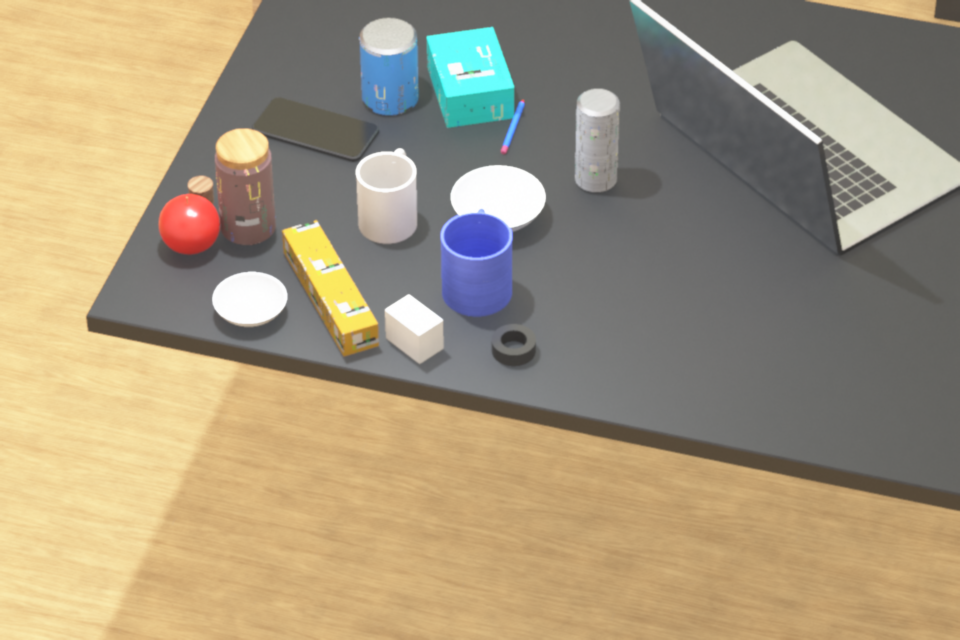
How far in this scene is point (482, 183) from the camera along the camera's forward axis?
152.87 inches

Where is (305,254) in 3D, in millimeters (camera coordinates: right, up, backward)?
(-214, 80, -3758)

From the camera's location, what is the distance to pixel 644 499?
4498mm

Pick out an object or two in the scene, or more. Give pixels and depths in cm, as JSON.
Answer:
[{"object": "mug", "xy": [387, 197], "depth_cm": 377.6}]

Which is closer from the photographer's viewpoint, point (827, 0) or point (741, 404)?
point (741, 404)

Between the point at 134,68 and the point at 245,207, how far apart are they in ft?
4.945

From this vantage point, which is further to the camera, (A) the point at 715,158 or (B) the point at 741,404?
(A) the point at 715,158

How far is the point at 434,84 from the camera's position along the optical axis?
159.04 inches

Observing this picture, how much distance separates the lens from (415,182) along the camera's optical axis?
149.62 inches

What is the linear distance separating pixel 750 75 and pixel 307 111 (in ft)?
1.924

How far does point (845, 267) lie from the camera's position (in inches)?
149.37

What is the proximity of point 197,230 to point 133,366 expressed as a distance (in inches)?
38.10

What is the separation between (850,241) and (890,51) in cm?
40.0

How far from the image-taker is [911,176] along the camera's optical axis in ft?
12.791

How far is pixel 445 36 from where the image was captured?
404.2cm

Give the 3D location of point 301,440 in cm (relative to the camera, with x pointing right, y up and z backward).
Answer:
(-26.7, -18.0, -458.8)

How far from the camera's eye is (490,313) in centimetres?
373.4

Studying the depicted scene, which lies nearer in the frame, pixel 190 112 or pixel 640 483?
pixel 640 483
